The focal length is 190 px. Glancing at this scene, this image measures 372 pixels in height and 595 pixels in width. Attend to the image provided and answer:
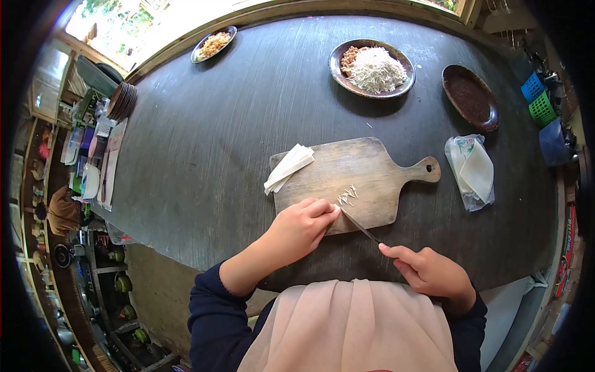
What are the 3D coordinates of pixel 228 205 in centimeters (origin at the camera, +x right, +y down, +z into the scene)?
(-14.9, 2.6, 37.9)

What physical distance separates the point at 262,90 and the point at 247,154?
16.5 centimetres

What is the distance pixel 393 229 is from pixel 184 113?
612mm

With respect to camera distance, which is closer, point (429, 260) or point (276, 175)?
point (429, 260)

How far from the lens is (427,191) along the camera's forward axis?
30.1cm

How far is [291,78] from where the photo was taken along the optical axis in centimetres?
38.5

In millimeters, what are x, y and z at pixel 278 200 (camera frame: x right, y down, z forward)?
(-40, 13, 343)

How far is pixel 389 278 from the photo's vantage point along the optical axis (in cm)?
29.6

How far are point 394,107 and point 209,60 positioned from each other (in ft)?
1.915

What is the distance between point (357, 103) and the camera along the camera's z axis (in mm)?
346

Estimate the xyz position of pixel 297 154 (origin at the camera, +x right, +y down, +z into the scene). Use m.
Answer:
(-0.006, -0.069, 0.334)

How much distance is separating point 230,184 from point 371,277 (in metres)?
0.333

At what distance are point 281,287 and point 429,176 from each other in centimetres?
34.9

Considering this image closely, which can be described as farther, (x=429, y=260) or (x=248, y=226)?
(x=248, y=226)

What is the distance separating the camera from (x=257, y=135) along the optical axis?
0.384 metres

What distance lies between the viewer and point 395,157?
322mm

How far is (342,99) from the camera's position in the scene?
354 millimetres

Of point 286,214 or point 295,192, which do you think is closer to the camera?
point 286,214

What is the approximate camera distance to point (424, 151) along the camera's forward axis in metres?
0.309

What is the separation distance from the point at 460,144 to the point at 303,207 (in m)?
0.325

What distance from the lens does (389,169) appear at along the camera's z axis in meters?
0.308
